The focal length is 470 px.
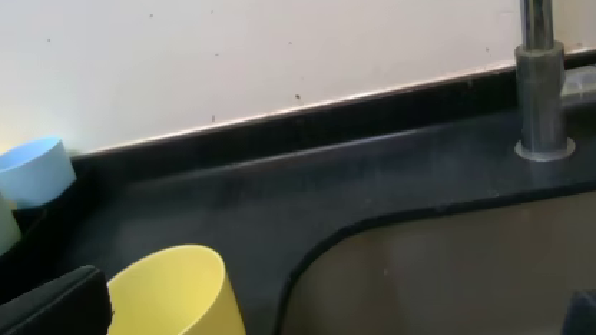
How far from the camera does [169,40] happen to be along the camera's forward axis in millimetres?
484

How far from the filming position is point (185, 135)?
1.719ft

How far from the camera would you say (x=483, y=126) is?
1.453 ft

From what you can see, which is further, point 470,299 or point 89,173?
point 89,173

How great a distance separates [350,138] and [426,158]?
0.093 metres

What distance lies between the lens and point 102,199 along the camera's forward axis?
21.59 inches

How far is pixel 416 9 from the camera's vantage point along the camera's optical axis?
0.434m

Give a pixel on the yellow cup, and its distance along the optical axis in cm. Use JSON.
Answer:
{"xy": [174, 315], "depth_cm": 28.1}

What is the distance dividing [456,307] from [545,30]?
0.783 feet

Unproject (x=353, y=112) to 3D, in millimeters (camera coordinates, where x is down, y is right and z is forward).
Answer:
(-57, 58, 478)

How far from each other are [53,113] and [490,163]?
46.8 centimetres

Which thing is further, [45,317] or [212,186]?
[212,186]

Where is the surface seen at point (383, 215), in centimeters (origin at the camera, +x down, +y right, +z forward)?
(3.8, 6.9, 37.5)

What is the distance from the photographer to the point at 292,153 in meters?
0.507

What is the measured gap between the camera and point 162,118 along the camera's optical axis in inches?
20.81

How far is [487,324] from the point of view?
1.329 feet

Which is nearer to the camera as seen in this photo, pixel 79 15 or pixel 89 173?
pixel 79 15

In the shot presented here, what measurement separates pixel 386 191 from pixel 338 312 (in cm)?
10.6
